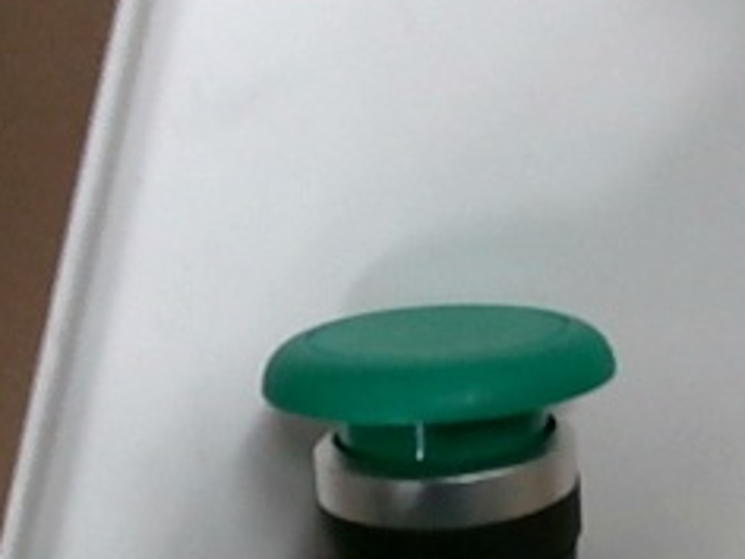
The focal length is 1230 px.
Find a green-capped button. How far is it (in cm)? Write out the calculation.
Location: (440, 390)
Edge pixels: (263, 390), (591, 390)
Span in pixels = 591 − 263 = 328 px
Physical span ≈ 3.6 cm
Depth = focal length × physical span ÷ span in pixels = 1230 × 3.6 ÷ 328 = 13.5 cm
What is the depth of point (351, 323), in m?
0.15
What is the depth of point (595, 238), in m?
0.16
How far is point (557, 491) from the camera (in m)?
0.13
